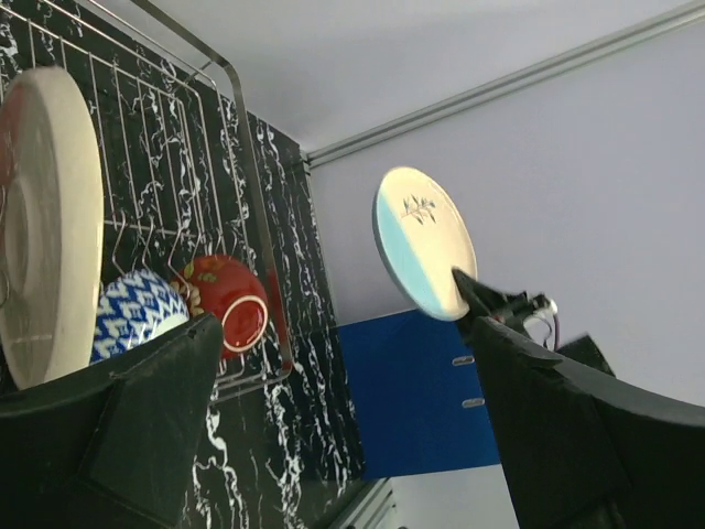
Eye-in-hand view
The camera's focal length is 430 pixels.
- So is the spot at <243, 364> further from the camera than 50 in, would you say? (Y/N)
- N
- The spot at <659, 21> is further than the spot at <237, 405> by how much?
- about 8.1 in
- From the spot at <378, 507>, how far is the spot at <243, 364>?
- about 19.0 in
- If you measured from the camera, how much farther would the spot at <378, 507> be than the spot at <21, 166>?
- about 23.7 in
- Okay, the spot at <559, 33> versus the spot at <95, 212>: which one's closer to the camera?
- the spot at <95, 212>
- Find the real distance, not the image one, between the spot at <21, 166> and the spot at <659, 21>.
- about 38.9 in
